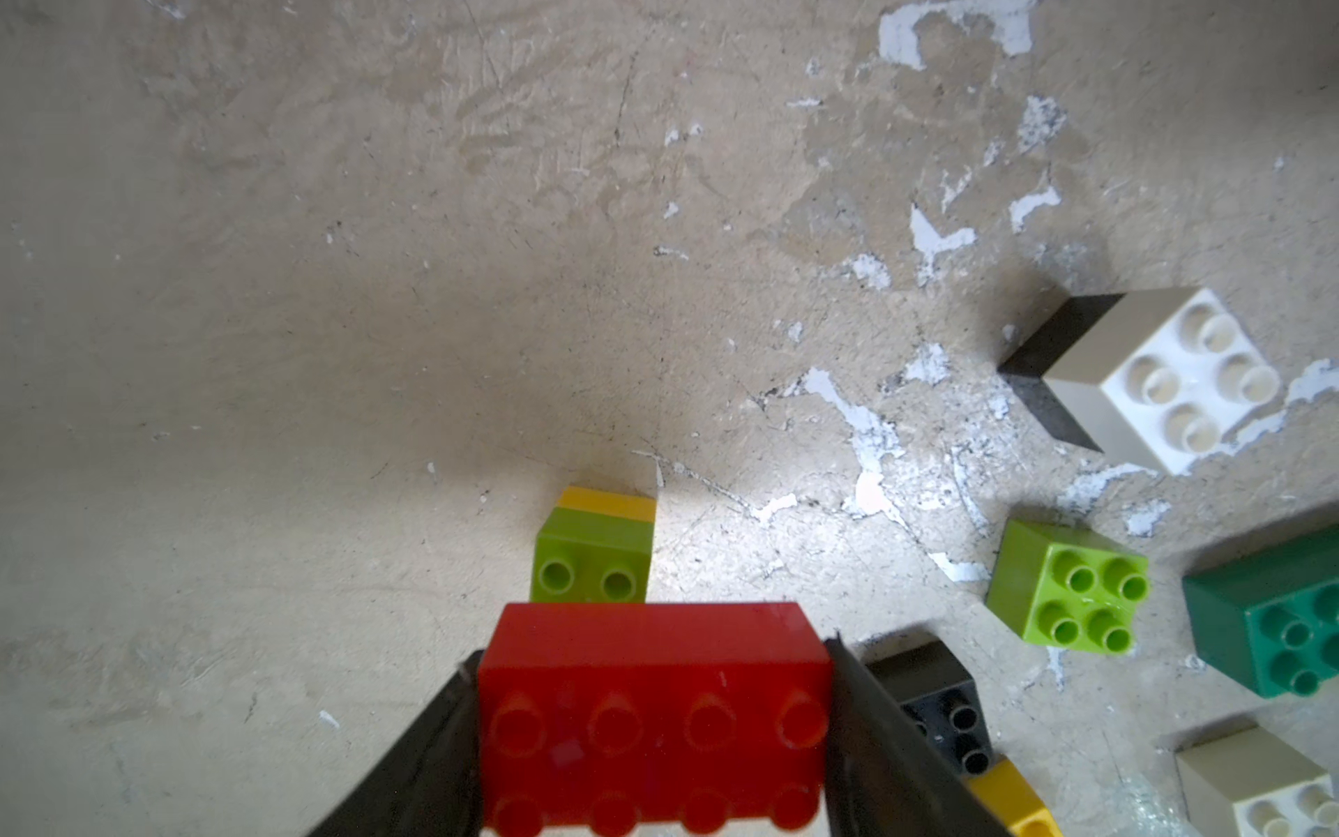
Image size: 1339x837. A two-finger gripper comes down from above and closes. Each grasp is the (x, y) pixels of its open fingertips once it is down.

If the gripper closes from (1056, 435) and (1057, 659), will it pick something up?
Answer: No

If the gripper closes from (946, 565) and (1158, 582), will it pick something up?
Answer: Yes

